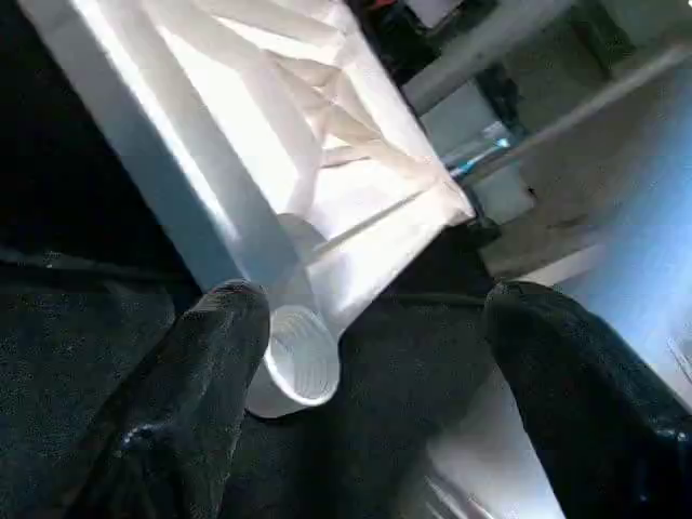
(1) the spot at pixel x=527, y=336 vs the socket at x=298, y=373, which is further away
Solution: the socket at x=298, y=373
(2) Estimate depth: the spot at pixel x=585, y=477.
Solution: 2.7 inches
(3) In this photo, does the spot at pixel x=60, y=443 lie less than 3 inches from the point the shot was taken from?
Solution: no
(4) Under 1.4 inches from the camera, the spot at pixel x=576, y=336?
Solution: no
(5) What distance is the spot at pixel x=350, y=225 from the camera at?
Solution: 14.2 inches
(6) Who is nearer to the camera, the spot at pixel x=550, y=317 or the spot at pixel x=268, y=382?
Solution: the spot at pixel x=550, y=317
